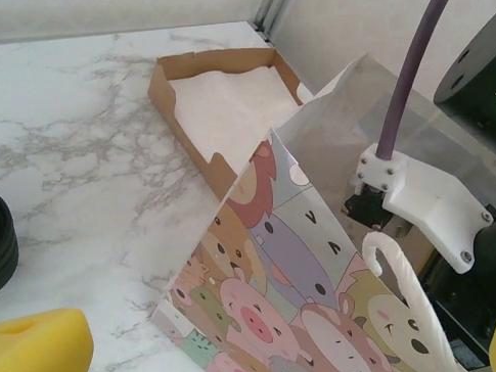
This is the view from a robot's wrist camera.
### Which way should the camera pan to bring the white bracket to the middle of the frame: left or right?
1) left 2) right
2)

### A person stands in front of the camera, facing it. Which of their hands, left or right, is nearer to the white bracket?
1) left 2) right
1)

